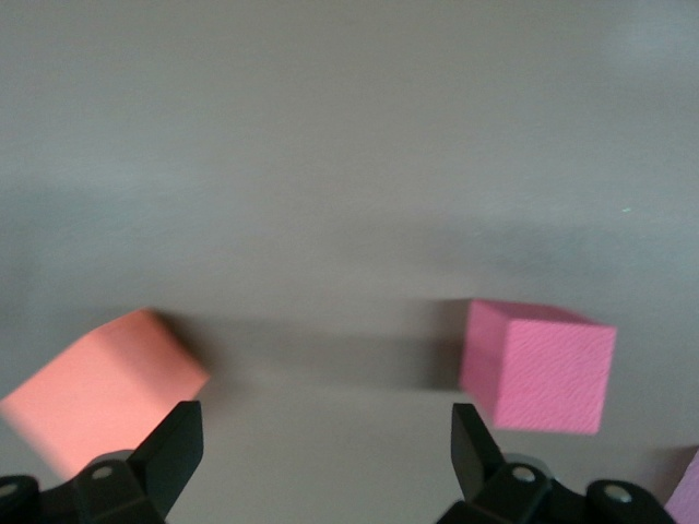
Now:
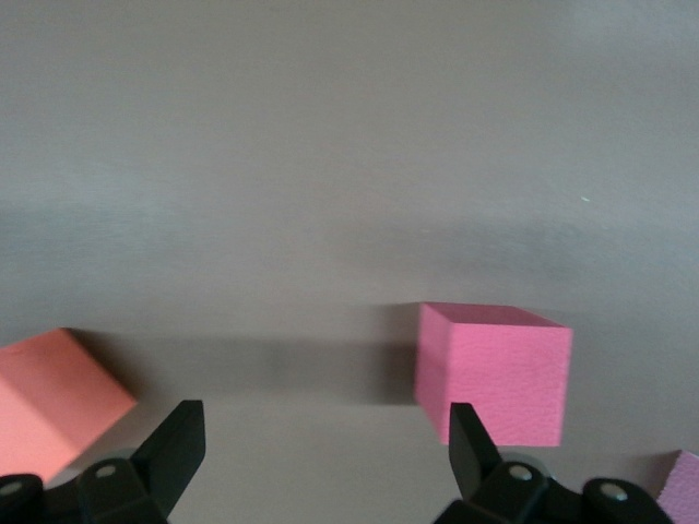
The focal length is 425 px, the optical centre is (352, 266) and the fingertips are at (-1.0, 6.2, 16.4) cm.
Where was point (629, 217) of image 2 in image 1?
[668, 228]
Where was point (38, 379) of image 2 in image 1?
[136, 352]
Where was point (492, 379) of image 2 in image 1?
[540, 371]
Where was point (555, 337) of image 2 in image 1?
[600, 335]
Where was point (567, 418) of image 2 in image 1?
[606, 409]
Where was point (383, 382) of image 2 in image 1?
[433, 371]
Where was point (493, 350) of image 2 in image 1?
[542, 345]
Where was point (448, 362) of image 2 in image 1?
[499, 355]
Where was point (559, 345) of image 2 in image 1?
[604, 342]
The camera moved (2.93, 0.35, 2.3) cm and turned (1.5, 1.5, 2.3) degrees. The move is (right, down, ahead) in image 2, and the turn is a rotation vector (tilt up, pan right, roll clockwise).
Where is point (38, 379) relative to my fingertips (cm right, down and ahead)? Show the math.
In image 1: (136, 352)
Lens distortion: small
With the camera's turn undone = (136, 352) rotated by (-1.5, -1.5, -2.3) degrees = (124, 374)
Parallax in x = 124 - 38 = 86 px
Pixels from centre = 124 - 352 = -228 px
Depth = (focal length * move right - pixels from centre * move ahead) / parallax = (425 * 2.93 - (-228) * 2.3) / 86 = (1245.25 - (-524.4)) / 86 = 1769.65 / 86 = 20.6 cm
Right of the camera ≈ -15.4 cm
Down from the camera ≈ 5.5 cm
Offset = (right, down, depth) - fingertips = (-15.4, 5.5, 20.6) - (-1.0, 6.2, 16.4) = (-14.4, -0.7, 4.2) cm
If I closed now, would that point be between the fingertips? no
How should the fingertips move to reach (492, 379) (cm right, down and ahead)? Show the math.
In image 1: (540, 371)
Lens distortion: small
With the camera's turn undone = (540, 371) rotated by (-1.5, -1.5, -2.3) degrees = (532, 374)
Parallax in x = 532 - 492 = 40 px
Pixels from centre = 532 - 352 = 180 px
Depth = (focal length * move right - pixels from centre * move ahead) / parallax = (425 * 2.93 - 180 * 2.3) / 40 = (1245.25 - 414) / 40 = 831.25 / 40 = 20.8 cm
Right of the camera = (x - centre x) * depth / focal length = (492 - 352) * 20.8 / 425 = 6.9 cm
Down from the camera = (y - centre y) * depth / focal length = (379 - 266) * 20.8 / 425 = 5.5 cm
Offset = (right, down, depth) - fingertips = (6.9, 5.5, 20.8) - (-1.0, 6.2, 16.4) = (7.9, -0.7, 4.4) cm
If I closed now, would that point be between the fingertips? no
